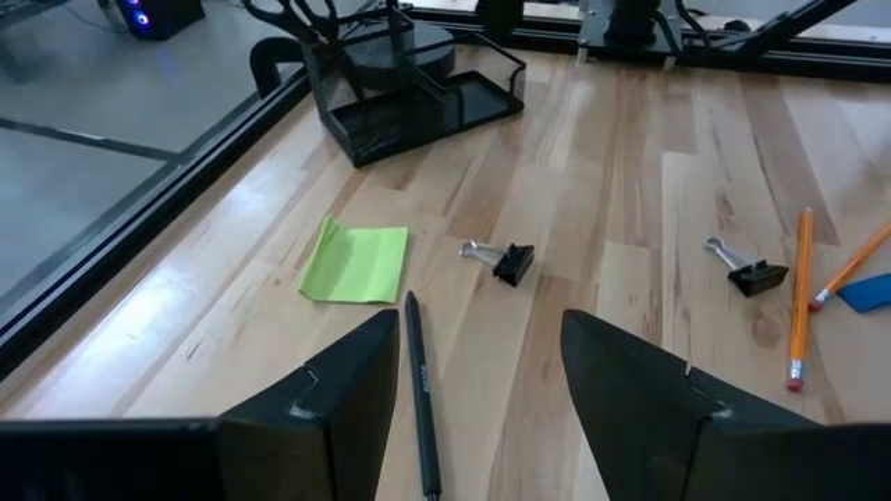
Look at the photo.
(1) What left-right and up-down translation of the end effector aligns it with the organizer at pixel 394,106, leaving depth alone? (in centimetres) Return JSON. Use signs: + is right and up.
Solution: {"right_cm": -6.9, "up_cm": 3.9}
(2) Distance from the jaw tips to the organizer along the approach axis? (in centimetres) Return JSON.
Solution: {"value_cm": 40.9}
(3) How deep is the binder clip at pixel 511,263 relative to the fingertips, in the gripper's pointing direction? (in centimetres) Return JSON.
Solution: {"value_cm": 22.0}
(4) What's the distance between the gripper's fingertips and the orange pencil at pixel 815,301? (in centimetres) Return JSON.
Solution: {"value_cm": 31.8}
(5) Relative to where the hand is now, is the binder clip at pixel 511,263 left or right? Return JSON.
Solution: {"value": "right"}
